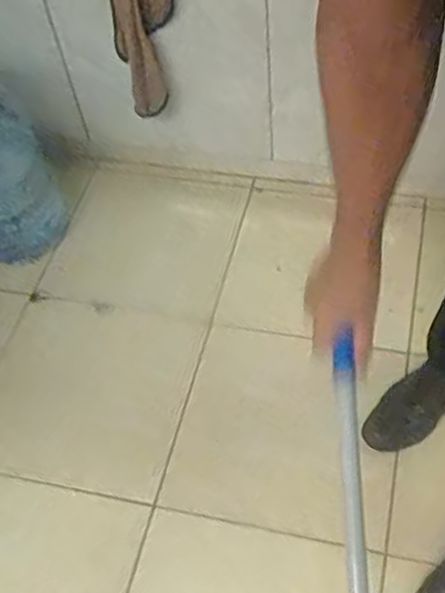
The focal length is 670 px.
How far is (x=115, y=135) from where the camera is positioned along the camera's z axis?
1.670 metres

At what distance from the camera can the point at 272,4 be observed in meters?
1.270

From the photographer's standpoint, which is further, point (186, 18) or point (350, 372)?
point (186, 18)

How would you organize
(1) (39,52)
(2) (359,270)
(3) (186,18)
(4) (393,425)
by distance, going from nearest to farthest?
(2) (359,270)
(4) (393,425)
(3) (186,18)
(1) (39,52)

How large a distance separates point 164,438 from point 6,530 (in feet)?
1.404

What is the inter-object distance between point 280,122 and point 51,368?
0.725 m

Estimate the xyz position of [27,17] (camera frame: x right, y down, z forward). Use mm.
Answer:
(-420, -594, 1501)

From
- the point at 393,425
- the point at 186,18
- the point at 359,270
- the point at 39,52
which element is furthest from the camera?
the point at 39,52

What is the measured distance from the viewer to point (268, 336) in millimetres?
1433

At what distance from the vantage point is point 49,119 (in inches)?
60.48

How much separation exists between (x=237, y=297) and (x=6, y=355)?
500mm

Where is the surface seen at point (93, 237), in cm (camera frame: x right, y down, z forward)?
(-31.1, -13.7, 163.4)

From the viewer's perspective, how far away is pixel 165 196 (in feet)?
5.840

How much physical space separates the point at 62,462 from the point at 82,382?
7.42 inches

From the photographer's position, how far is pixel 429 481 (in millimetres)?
1140

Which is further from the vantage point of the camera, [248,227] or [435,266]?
[248,227]

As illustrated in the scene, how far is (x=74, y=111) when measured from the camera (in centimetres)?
158.4

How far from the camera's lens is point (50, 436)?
143.7 centimetres

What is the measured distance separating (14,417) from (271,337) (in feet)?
1.851

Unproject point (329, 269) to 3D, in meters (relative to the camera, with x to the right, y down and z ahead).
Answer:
(0.114, -0.027, 0.713)

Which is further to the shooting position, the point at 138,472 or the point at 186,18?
the point at 138,472

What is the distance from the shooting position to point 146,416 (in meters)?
1.610

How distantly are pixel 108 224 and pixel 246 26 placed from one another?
579 mm
